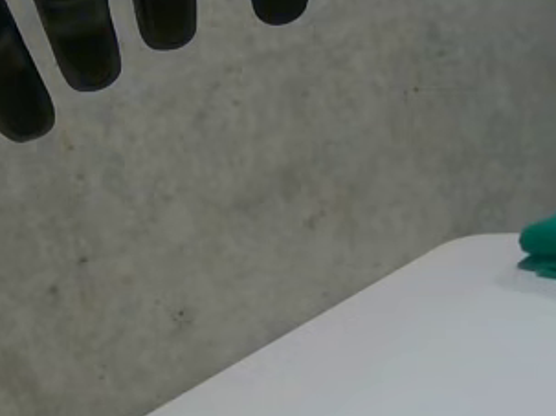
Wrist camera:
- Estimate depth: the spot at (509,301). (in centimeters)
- approx. 69.6 cm
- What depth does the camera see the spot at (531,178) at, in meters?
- approx. 1.122 m
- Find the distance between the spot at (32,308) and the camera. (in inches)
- approx. 25.7 in
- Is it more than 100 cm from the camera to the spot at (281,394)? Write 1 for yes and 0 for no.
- 0
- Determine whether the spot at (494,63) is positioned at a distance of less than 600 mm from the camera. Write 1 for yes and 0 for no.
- 0
